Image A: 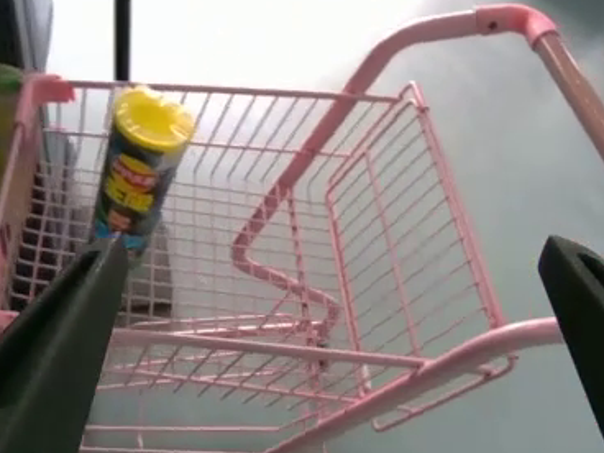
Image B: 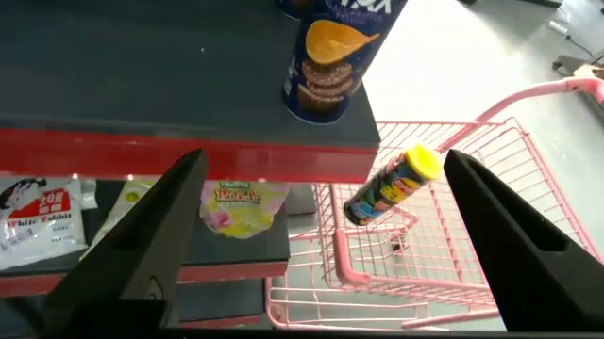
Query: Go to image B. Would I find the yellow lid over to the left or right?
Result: right
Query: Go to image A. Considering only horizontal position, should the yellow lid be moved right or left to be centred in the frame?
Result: right
